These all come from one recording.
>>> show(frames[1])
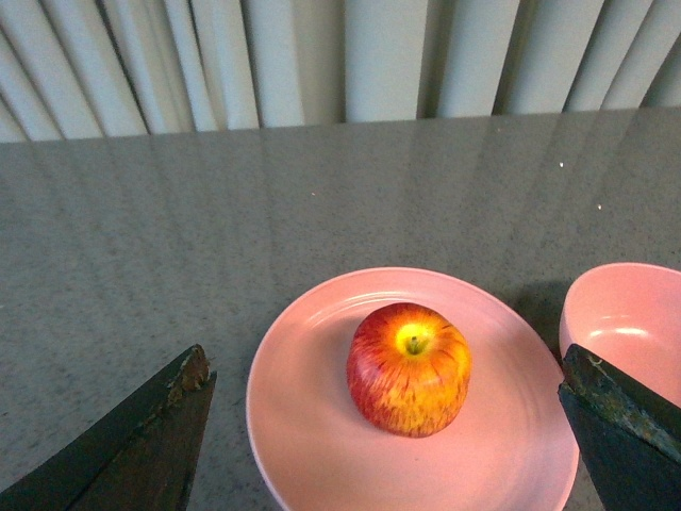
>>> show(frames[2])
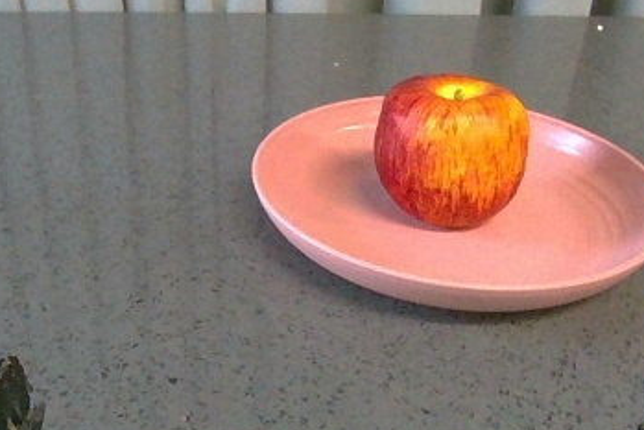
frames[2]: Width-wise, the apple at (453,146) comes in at 6.9cm.
